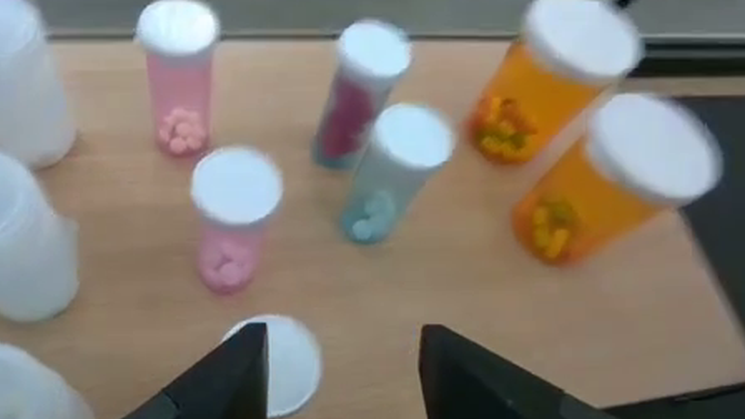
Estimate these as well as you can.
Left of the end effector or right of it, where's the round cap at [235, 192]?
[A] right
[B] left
B
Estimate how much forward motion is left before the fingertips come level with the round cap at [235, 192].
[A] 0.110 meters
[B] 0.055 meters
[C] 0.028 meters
B
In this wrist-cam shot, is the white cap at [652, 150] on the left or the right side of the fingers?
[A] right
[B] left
A
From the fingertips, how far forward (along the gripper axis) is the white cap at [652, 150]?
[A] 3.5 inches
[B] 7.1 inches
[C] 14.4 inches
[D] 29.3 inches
A
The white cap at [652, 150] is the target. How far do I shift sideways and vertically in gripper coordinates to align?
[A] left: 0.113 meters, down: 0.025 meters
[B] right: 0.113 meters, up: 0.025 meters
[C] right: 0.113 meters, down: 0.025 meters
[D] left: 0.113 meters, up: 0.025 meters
B
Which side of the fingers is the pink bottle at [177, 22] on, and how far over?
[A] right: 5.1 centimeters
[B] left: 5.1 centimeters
B
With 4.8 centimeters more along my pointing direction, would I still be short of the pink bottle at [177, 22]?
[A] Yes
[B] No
A
